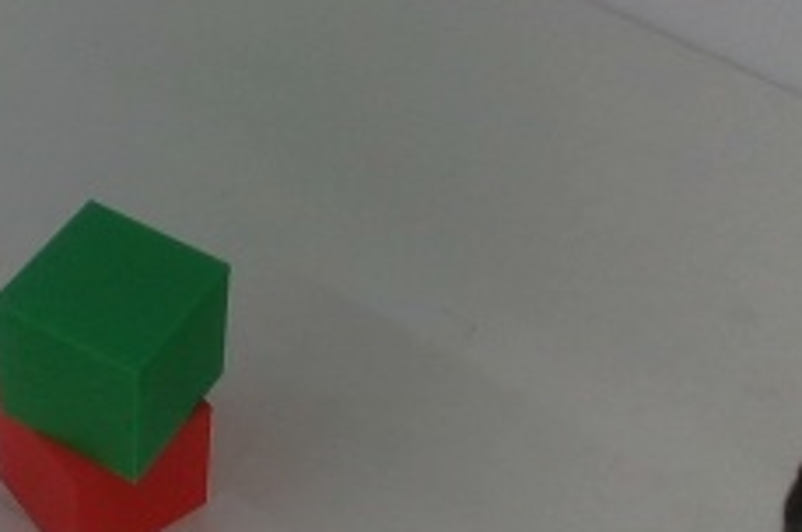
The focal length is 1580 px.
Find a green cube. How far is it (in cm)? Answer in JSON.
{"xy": [117, 299], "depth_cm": 45.1}
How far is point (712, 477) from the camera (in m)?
0.538
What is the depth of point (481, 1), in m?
0.715
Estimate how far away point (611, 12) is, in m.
0.716
